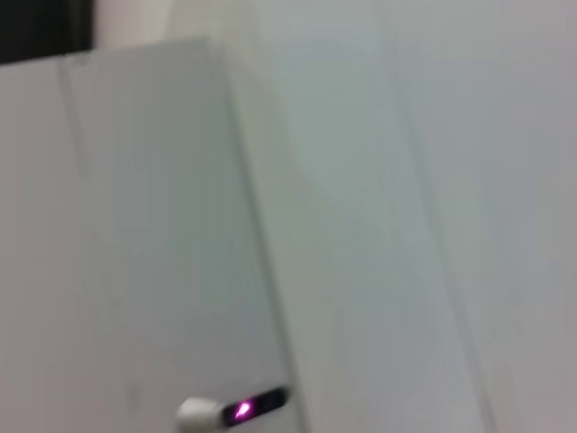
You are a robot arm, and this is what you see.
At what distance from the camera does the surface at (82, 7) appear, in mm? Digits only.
3398
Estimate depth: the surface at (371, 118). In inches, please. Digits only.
33.3
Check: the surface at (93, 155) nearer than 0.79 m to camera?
no
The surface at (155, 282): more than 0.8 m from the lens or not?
yes
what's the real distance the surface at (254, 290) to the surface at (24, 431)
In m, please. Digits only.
0.559
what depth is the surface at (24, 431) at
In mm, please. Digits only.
1329
